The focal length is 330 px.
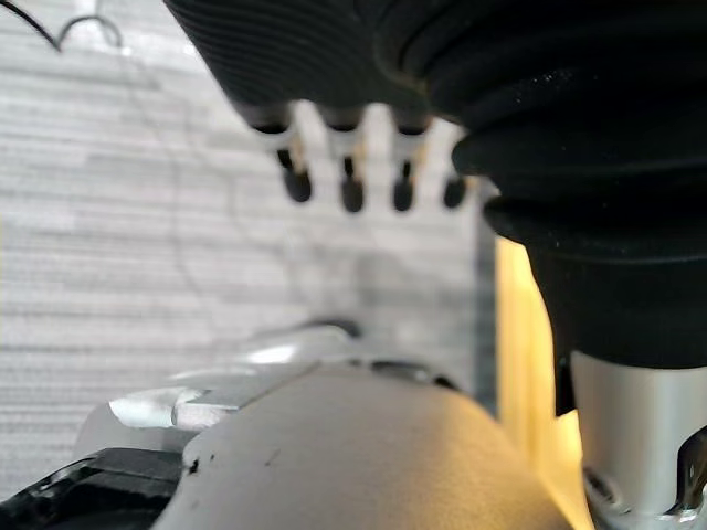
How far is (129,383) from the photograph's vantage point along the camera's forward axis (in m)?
0.494

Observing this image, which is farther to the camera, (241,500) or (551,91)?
(241,500)

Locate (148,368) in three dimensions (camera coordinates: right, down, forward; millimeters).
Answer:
(-325, 141, 504)

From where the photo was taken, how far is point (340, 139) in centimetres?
13.7

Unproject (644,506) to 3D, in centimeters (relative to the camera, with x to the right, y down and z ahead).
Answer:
(6.2, 5.1, 7.3)

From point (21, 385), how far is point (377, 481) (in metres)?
0.621

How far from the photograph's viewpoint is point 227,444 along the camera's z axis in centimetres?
10.5

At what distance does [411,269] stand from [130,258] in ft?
1.498

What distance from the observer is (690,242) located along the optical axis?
5.1 centimetres

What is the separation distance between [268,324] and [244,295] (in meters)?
0.062

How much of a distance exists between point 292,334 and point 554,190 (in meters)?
0.529

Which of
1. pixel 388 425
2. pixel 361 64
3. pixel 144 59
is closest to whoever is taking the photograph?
pixel 361 64

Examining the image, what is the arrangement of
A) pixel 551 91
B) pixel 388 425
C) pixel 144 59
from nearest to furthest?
pixel 551 91
pixel 388 425
pixel 144 59

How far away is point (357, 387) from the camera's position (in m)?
0.129

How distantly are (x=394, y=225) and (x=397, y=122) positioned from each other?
500 mm

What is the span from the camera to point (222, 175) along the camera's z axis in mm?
567

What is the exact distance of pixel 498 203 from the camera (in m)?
0.076

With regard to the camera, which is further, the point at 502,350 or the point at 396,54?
the point at 502,350

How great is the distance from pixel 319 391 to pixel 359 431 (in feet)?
0.087

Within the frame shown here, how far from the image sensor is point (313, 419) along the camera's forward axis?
112mm

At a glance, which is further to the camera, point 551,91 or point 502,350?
point 502,350

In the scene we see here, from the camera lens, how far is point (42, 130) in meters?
0.507

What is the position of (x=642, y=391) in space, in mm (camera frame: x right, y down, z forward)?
(55, 23, 66)
